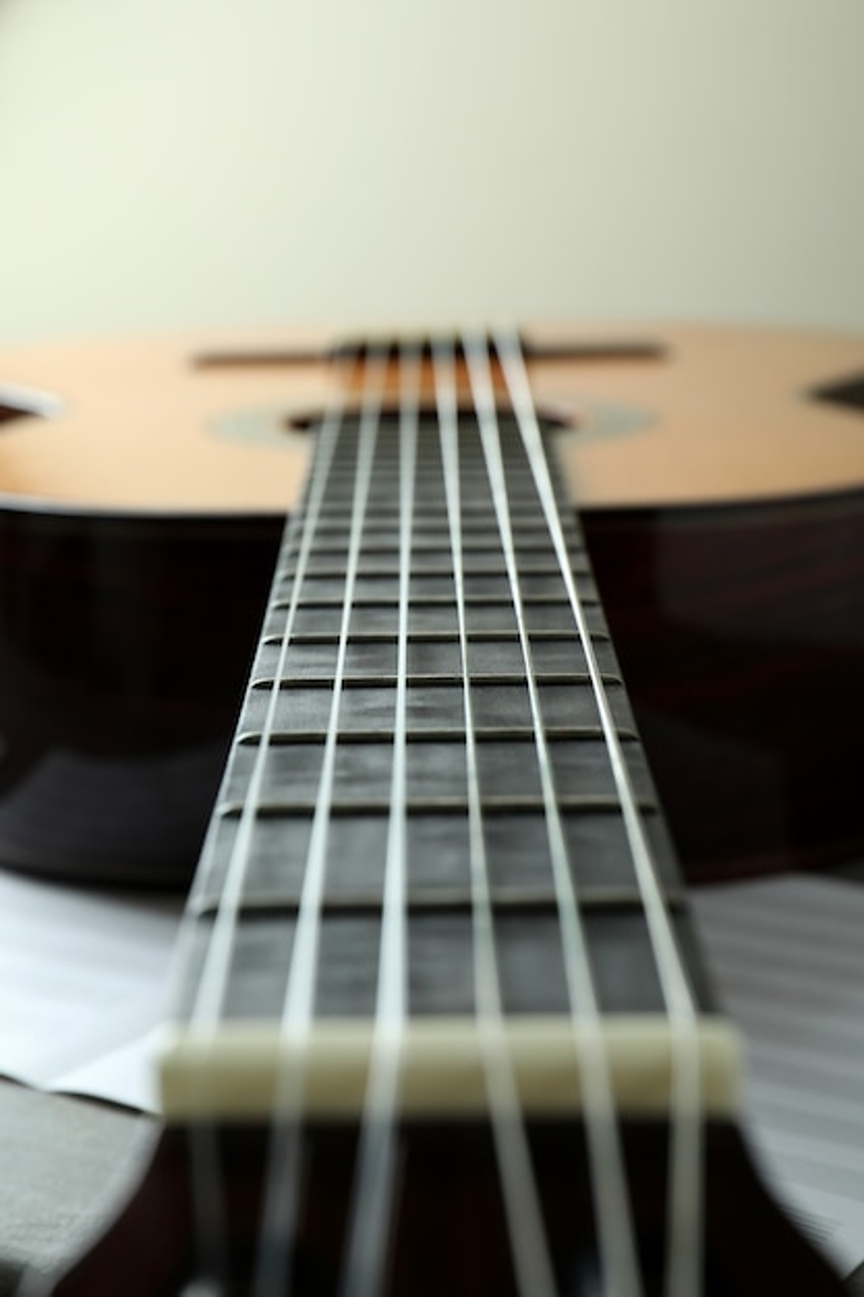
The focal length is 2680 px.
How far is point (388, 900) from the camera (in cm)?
39.9
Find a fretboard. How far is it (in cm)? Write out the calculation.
Position in the image: (432, 755)
Edge pixels: (425, 1022), (444, 407)
Size in pixels = sqrt((444 - 425)^2 + (1022 - 407)^2) = 615 px
True size ≈ 10.6 cm
Distance = focal length * true size / size in pixels = 2680 * 10.6 / 615 = 46.2 cm
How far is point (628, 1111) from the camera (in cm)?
34.8
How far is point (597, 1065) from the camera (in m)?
0.350
